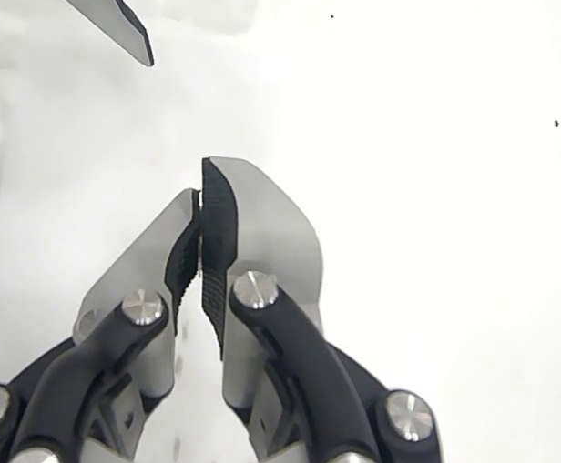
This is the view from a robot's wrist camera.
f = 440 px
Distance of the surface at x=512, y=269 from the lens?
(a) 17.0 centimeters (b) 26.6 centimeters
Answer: (b) 26.6 centimeters
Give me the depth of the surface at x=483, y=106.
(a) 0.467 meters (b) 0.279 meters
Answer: (b) 0.279 meters
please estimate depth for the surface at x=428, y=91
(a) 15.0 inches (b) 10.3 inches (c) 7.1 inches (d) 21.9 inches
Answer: (b) 10.3 inches
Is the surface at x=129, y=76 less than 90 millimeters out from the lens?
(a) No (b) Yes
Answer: (a) No
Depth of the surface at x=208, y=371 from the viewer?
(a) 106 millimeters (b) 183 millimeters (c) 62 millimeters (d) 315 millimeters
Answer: (b) 183 millimeters
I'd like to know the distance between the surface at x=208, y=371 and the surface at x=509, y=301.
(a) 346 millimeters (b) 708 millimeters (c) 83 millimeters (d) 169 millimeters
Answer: (d) 169 millimeters
